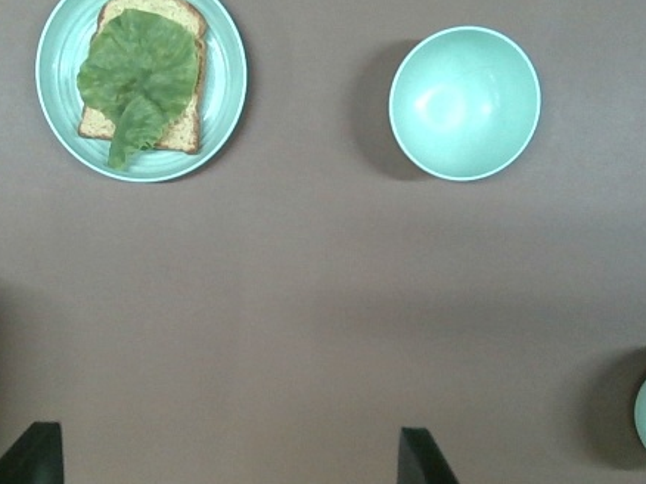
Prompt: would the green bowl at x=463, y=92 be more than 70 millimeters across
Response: yes

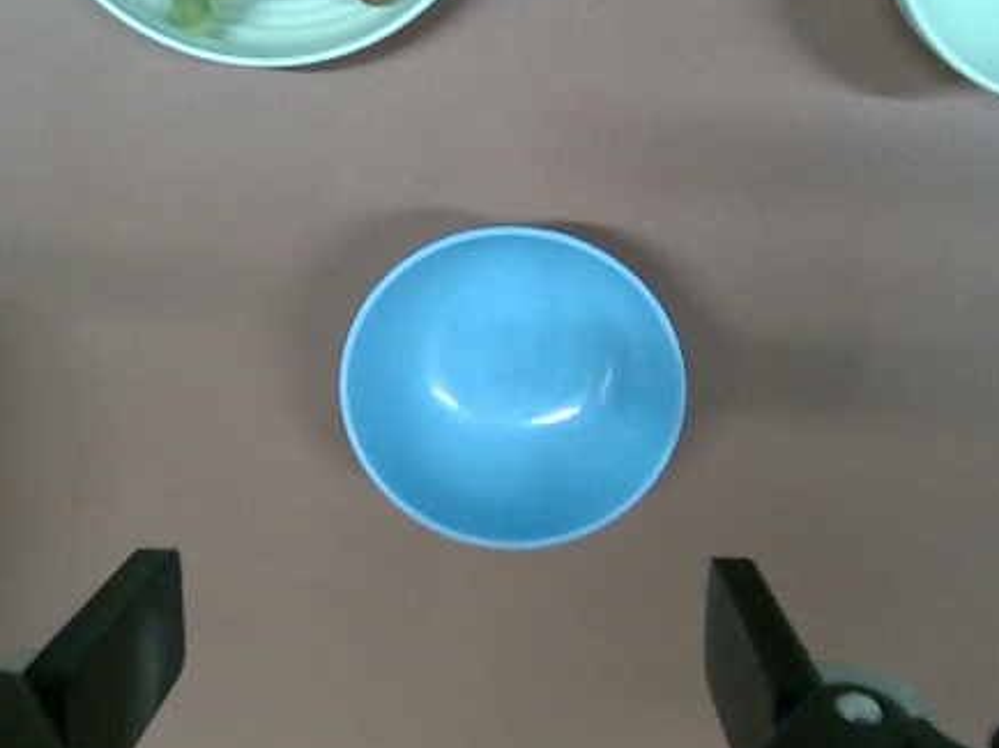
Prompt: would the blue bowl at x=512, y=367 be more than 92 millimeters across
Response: yes

